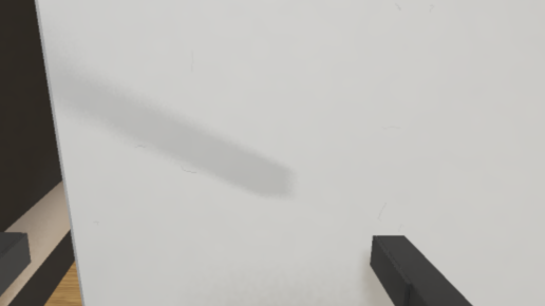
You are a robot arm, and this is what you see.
### would 3 cm of forward travel leave the gripper short of the spot at (158,118)
Format: JSON
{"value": false}

### Say whether the spot at (158,118) is left of the gripper. Format: JSON
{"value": true}

### Up or down in my own frame, to aim at the spot at (158,118)? Format: JSON
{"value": "up"}

